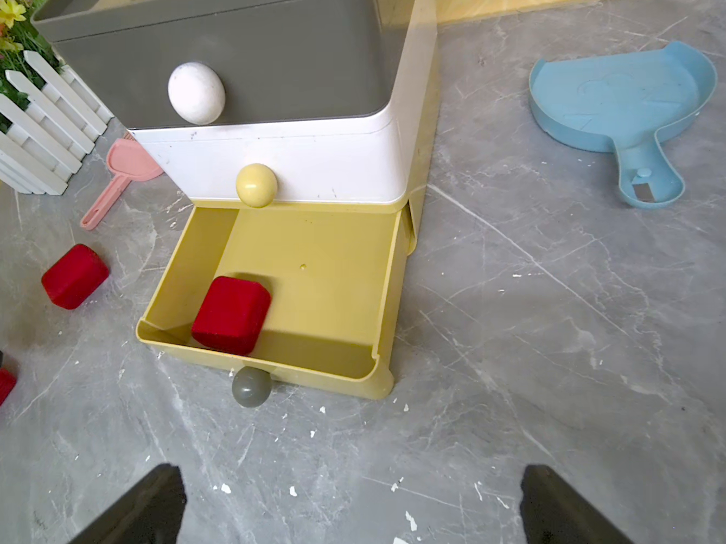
| fingertip plane to the olive-yellow drawer tier | 25 cm |
| the olive-yellow drawer tier left or right of hand | left |
